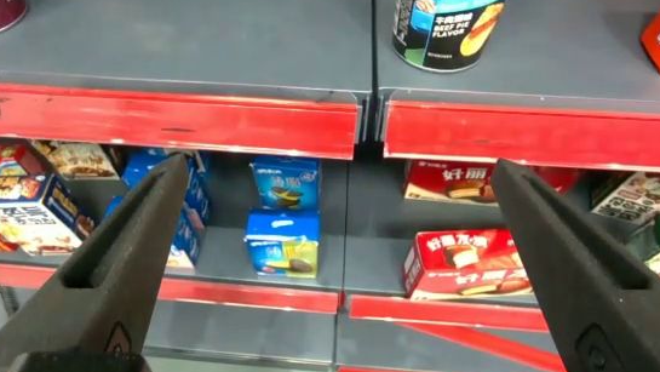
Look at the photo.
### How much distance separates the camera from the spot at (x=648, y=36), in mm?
300 mm.

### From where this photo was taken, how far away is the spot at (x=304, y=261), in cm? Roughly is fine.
59 cm.

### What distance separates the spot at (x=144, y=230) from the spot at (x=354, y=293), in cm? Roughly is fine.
57 cm.

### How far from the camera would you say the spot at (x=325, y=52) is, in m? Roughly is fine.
0.30 m.

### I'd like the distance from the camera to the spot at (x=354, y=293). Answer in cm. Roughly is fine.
63 cm.

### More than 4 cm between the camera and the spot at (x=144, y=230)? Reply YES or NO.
YES.

